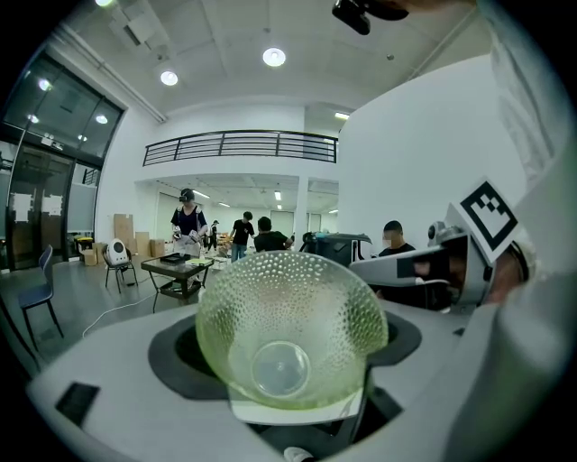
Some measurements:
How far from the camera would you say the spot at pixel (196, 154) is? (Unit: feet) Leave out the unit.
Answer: 10.0
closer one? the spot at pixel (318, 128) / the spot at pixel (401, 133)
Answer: spot at pixel (401, 133)
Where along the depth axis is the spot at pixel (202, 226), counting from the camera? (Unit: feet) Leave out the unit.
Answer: 5.7
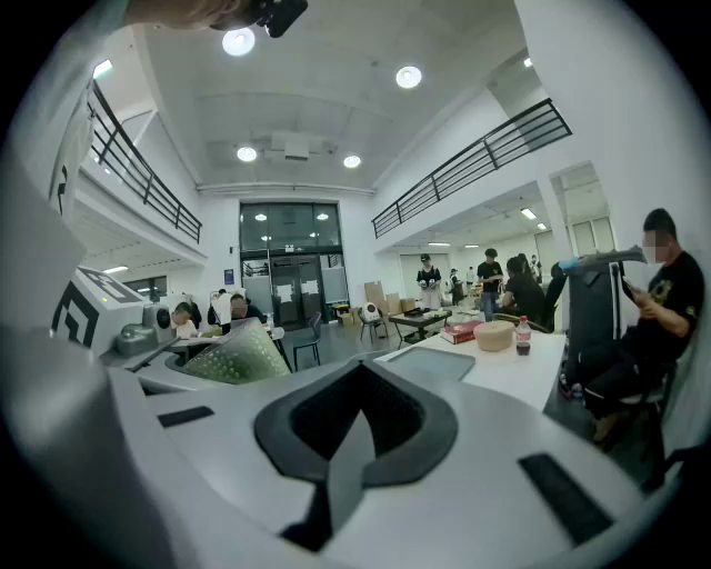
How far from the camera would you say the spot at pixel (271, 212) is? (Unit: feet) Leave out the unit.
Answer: 17.2
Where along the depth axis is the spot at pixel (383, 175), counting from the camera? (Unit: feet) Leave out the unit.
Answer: 16.9
